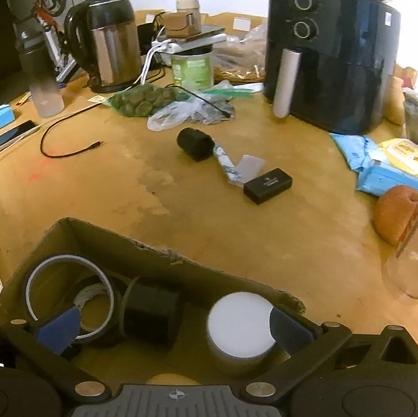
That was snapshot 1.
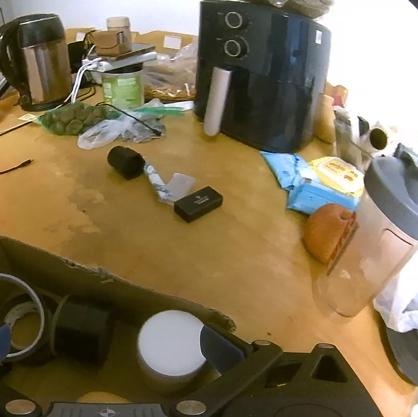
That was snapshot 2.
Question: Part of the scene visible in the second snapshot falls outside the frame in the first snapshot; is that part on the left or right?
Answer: Right.

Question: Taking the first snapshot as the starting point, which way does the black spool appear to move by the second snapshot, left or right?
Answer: Left.

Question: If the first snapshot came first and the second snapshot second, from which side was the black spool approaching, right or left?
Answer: Right.

